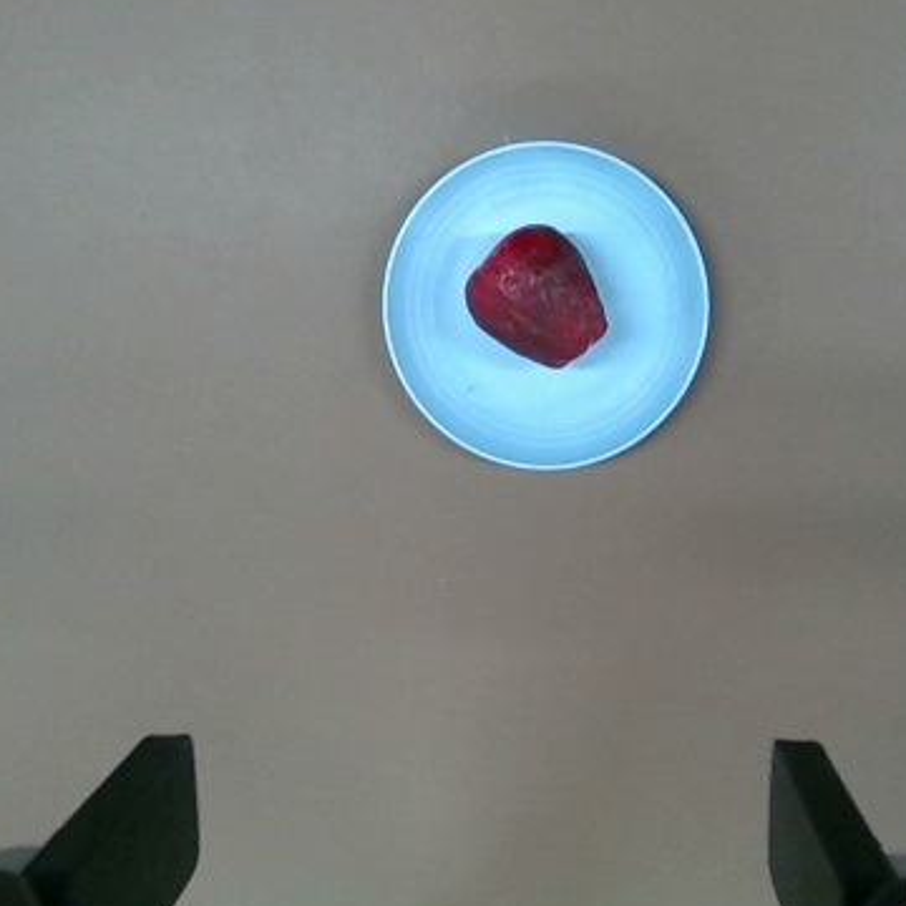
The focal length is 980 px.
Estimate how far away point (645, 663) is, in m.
0.654
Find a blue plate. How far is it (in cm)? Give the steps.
Position in the image: (527, 416)
Opposite edges: (546, 142), (546, 469)
Apparent size = 469 - 142 = 327 px
True size ~ 19.9 cm
Distance = focal length * true size / apparent size = 980 * 19.9 / 327 = 59.6 cm
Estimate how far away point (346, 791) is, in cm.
68.7
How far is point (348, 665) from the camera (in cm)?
66.9
